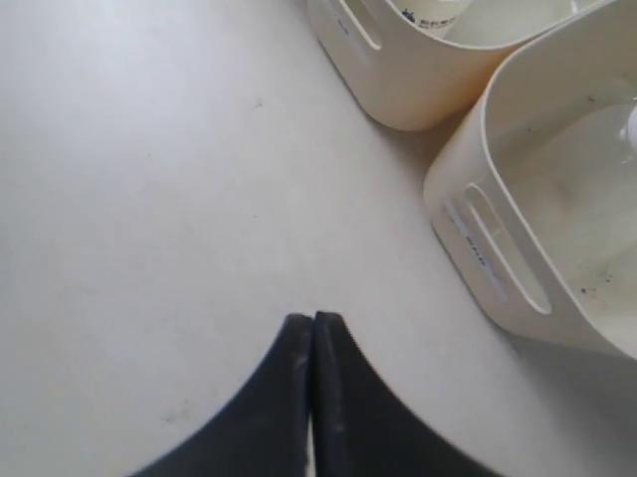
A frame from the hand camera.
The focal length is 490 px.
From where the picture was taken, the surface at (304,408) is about 8 centimeters away.
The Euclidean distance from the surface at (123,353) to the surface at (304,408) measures 31 centimeters.
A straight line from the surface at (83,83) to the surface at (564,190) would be 39 centimeters long.
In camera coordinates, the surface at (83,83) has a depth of 39 centimeters.
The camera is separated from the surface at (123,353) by 35 centimeters.
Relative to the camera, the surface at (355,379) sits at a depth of 9 centimeters.
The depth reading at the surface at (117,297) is 36 centimeters.
